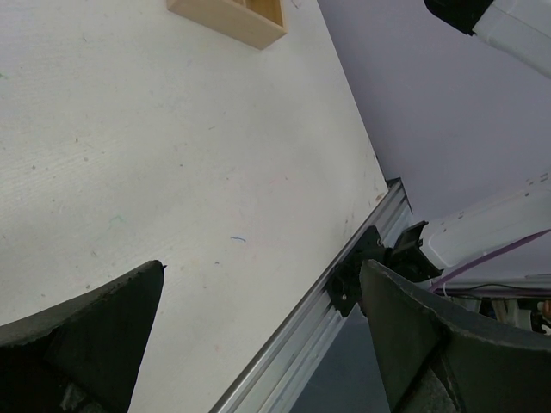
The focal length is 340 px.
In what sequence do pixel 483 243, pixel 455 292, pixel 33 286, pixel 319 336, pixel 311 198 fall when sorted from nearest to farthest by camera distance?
pixel 33 286 < pixel 483 243 < pixel 319 336 < pixel 311 198 < pixel 455 292

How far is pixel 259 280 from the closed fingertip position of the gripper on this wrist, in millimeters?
302

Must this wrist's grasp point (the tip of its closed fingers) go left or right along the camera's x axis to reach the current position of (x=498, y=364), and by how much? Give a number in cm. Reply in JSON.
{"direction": "right", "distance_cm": 4.6}

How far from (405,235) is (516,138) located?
32.3 cm

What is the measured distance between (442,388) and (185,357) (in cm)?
32.7

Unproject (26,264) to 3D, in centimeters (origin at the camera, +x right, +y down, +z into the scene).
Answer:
(-20.3, 4.4, 26.4)

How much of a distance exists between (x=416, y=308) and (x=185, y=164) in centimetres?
33.8

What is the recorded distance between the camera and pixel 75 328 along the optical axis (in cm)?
8.2

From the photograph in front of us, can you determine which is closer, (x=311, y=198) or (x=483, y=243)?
(x=483, y=243)

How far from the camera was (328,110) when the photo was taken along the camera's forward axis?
631 millimetres

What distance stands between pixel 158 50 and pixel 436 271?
1.536ft

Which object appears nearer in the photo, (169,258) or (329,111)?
(169,258)

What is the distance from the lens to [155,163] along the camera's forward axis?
1.179 feet

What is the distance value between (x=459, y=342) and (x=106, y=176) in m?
0.33

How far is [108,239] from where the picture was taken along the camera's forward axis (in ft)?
1.03

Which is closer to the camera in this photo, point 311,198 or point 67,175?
point 67,175

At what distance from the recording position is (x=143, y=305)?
4.90 inches

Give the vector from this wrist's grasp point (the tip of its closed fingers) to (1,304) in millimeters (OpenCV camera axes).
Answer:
(-203, 47, 102)

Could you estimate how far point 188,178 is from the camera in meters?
0.39

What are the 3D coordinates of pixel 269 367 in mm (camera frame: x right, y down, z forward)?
(-15, 204, 429)

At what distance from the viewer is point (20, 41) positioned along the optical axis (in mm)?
285

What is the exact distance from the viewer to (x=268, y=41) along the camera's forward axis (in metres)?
0.49

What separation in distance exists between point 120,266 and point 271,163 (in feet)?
0.84

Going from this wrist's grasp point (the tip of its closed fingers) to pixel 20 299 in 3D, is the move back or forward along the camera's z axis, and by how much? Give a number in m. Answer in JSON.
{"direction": "forward", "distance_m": 0.110}

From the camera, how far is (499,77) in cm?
60.4

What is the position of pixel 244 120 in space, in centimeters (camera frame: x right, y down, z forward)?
(-5.1, -12.4, 46.7)

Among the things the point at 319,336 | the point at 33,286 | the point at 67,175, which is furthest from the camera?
the point at 319,336
